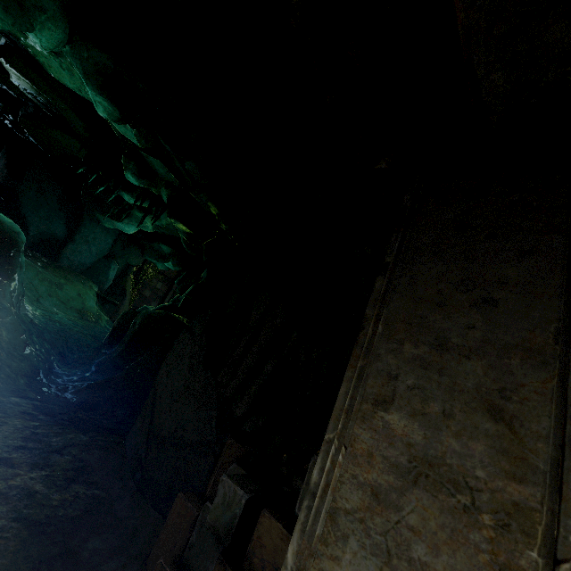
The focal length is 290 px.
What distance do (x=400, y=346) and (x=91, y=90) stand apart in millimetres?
11024

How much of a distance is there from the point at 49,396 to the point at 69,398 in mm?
404

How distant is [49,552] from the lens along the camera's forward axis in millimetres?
2545

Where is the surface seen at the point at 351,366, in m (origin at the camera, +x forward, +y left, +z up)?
(1.25, -0.29, -0.35)

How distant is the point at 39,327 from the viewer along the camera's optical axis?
33.7 feet

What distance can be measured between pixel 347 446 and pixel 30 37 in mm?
11942

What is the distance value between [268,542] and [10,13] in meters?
11.2

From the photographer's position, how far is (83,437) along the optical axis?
186 inches

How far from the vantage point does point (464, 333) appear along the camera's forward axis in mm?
890

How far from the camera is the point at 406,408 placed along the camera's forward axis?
0.88 m

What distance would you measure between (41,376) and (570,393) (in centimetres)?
1051

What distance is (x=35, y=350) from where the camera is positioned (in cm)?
847

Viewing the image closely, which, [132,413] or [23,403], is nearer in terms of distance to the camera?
[23,403]

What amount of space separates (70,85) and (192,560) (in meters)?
13.0

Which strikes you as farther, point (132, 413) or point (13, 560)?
point (132, 413)

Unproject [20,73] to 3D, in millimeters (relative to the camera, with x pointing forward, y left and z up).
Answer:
(11930, 11054, 8854)

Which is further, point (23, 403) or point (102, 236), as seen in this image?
point (102, 236)

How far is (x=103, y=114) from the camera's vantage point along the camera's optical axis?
8.94 m

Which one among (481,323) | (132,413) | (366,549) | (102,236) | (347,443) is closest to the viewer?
(366,549)

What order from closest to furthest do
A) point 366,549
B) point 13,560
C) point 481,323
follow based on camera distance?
point 366,549
point 481,323
point 13,560

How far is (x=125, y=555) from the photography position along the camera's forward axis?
9.29 feet

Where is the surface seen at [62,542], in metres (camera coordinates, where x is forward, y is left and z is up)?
(2.71, 2.11, -2.44)

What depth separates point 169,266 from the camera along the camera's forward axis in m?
23.9
